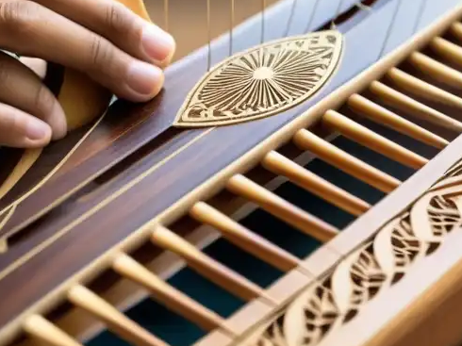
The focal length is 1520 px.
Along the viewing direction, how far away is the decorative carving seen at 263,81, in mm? Depth: 545 millimeters.
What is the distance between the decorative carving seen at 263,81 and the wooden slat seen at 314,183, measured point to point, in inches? It comes to 2.4 inches.
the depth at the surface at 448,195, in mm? Approximately 499 millimeters.
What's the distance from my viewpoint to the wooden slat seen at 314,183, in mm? The wooden slat seen at 314,183 sits about 498 millimeters away.
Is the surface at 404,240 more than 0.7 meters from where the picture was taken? no
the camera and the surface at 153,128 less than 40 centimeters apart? no
